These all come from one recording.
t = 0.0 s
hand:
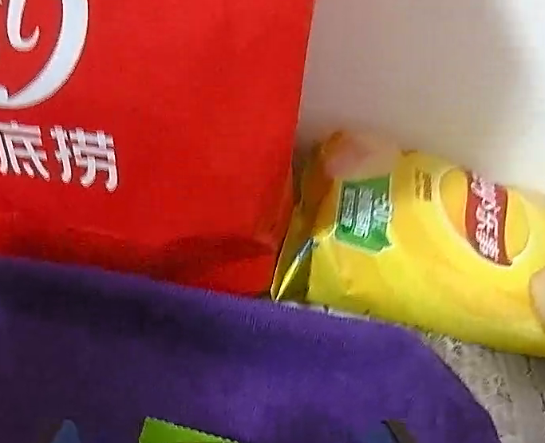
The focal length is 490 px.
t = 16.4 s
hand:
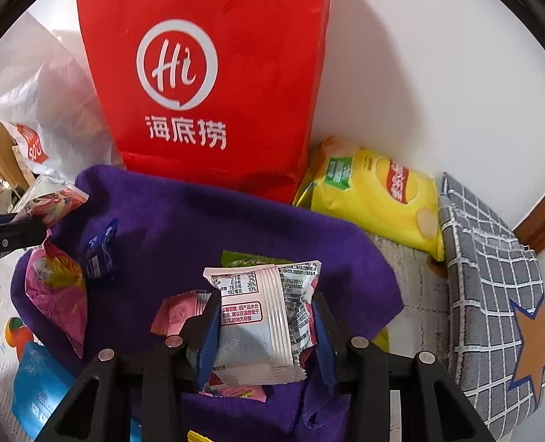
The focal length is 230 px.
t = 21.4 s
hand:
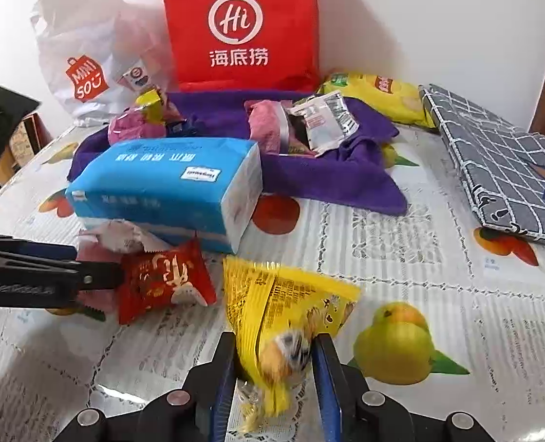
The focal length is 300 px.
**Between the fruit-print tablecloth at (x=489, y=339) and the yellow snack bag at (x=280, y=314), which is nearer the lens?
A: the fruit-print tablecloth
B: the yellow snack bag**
B: the yellow snack bag

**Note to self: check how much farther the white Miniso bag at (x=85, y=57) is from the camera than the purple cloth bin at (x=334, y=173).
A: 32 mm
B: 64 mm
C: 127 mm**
C: 127 mm

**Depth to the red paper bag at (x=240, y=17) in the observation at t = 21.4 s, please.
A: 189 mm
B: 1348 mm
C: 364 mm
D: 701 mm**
C: 364 mm

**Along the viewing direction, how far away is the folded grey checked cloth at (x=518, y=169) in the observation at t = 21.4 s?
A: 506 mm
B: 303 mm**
B: 303 mm

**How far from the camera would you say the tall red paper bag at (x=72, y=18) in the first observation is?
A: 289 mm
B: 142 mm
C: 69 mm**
B: 142 mm

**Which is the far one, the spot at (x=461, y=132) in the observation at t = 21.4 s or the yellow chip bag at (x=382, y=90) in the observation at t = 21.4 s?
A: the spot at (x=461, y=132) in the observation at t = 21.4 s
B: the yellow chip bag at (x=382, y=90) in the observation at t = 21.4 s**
B: the yellow chip bag at (x=382, y=90) in the observation at t = 21.4 s

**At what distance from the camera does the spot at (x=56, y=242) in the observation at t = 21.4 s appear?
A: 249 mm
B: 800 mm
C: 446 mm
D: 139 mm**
A: 249 mm

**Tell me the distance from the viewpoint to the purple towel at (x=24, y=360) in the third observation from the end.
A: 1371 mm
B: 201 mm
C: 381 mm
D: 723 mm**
B: 201 mm

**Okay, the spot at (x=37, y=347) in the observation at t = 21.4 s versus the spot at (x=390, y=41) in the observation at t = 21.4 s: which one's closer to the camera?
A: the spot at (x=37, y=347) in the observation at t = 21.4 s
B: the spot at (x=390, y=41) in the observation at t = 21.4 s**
A: the spot at (x=37, y=347) in the observation at t = 21.4 s

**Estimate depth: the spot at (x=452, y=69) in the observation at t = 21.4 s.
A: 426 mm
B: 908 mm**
A: 426 mm

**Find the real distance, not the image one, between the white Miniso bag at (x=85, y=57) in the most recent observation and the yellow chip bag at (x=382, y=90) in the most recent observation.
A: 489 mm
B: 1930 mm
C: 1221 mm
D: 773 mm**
A: 489 mm

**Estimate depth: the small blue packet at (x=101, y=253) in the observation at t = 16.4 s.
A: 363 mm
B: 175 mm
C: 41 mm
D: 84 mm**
B: 175 mm

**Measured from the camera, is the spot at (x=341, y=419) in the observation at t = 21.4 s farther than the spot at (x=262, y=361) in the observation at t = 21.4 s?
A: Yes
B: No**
B: No

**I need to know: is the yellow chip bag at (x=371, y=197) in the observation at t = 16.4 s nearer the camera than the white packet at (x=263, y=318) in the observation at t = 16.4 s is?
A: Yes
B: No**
B: No

